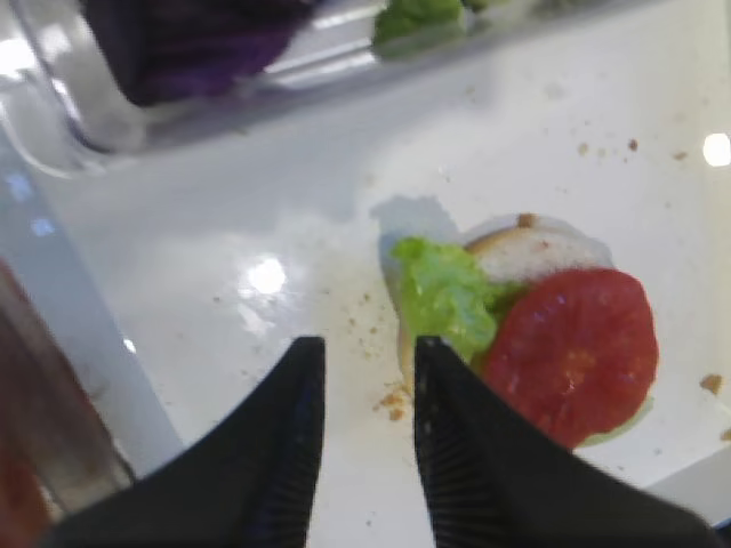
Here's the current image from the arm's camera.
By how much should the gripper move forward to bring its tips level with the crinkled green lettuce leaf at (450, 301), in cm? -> roughly 4.9 centimetres
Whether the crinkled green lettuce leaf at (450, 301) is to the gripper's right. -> yes
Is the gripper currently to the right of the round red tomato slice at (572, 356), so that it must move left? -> no
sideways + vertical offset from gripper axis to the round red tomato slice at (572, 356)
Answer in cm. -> right by 6.9 centimetres / down by 3.3 centimetres
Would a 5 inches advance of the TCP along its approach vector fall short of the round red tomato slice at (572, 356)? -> no
